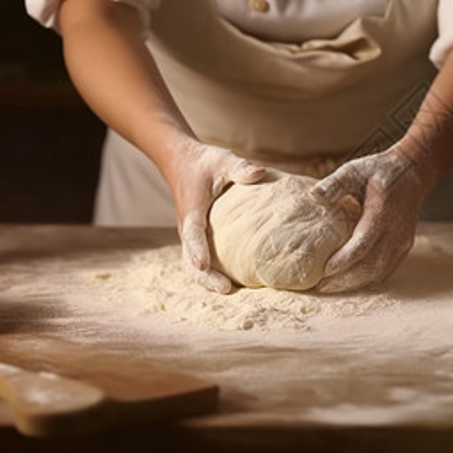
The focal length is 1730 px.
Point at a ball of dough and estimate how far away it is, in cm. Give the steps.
Pixel: (278, 231)
Opposite edges: (210, 238), (354, 224)
Apparent size = √((354 - 210)² + (238 - 224)²) = 145 px
Actual size ≈ 16.5 cm
Distance from the camera = focal length · actual size / apparent size = 1730 · 16.5 / 145 = 196.9 cm
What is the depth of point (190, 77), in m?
2.478
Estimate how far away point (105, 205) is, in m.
2.757
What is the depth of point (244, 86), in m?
2.439
